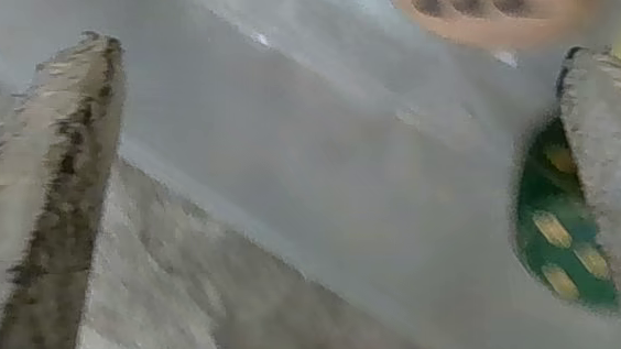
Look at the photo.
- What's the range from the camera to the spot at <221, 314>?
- About 0.477 meters from the camera.
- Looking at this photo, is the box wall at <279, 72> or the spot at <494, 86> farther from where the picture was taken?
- Looks like the box wall at <279, 72>.
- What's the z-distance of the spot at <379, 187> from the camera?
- 0.294 meters or so.
